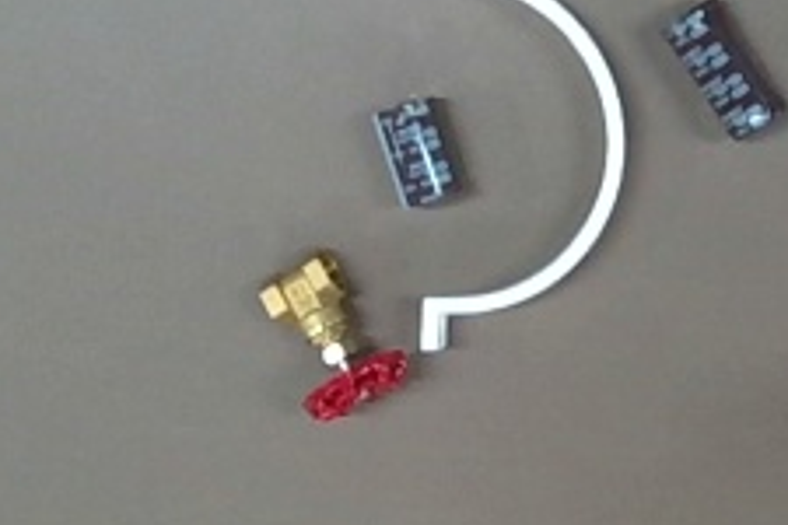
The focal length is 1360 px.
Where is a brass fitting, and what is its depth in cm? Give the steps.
Position in the image: (306, 295)
Endpoints: (288, 274), (355, 341)
Apparent size = √((355 − 288)² + (341 − 274)²) = 95 px
Physical size ≈ 4.5 cm
Depth = focal length × physical size / apparent size = 1360 × 4.5 / 95 = 64.4 cm
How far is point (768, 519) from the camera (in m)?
0.664
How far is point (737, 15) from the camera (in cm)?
62.9
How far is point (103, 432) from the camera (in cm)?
67.2
